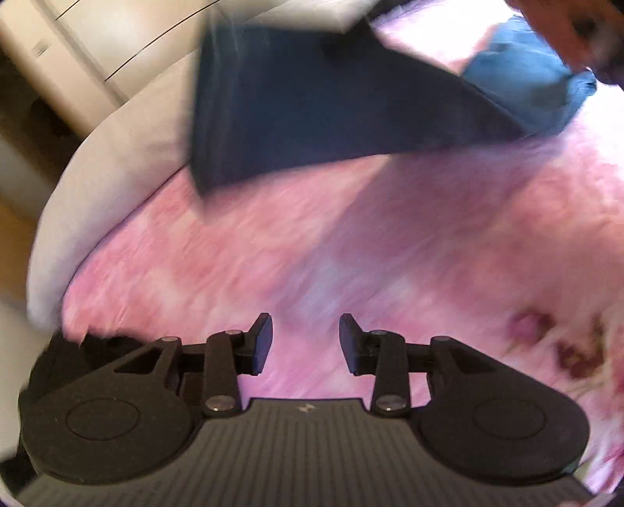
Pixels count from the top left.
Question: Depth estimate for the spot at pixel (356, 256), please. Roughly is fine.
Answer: 302 millimeters.

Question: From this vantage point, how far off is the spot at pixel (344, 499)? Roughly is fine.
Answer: 35 millimeters.

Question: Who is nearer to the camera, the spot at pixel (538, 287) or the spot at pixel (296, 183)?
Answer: The spot at pixel (538, 287).

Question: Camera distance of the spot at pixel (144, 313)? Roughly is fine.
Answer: 389 millimeters.

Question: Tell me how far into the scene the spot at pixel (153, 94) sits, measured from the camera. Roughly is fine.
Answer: 487 millimeters.

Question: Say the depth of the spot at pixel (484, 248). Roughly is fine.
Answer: 247 millimeters.

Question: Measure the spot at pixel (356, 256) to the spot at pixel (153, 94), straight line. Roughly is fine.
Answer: 552 millimeters.

